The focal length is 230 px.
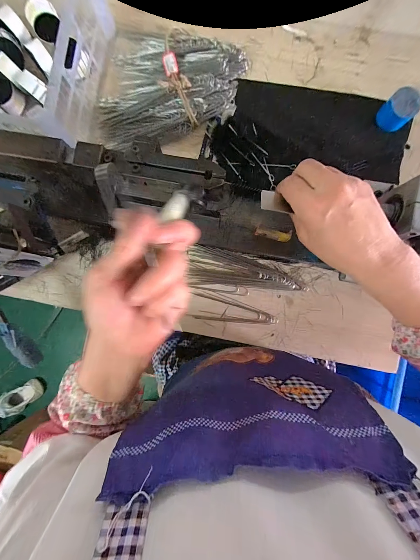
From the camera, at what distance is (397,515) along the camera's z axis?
0.137 metres

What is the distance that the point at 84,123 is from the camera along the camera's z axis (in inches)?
16.27

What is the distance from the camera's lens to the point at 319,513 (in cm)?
13.4

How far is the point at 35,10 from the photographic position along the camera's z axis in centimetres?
39.1

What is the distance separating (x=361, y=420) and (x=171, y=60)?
0.567m

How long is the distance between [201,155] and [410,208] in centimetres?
32.7

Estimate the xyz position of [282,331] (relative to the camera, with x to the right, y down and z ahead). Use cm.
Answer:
(13.0, 9.6, 41.5)

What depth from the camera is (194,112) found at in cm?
41.0

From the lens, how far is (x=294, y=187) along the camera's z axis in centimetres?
22.8

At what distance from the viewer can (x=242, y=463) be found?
16.0cm

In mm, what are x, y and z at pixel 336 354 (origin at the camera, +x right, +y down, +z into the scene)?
(225, 135, 411)

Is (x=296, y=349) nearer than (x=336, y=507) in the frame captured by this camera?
No

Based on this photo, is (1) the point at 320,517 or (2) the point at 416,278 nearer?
(1) the point at 320,517

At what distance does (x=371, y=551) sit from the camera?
0.395ft

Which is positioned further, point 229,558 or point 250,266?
point 250,266

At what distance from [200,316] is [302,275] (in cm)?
19.9

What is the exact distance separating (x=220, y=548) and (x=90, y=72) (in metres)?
0.619

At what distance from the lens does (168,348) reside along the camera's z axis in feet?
1.567

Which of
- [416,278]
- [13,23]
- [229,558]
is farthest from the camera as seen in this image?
[13,23]

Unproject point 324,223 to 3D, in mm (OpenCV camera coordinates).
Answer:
(101, -49, 209)

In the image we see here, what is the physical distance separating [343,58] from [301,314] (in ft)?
1.534

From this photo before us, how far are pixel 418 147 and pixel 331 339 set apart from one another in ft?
1.237

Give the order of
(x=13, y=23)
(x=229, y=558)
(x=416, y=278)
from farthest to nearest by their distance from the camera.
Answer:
(x=13, y=23)
(x=416, y=278)
(x=229, y=558)
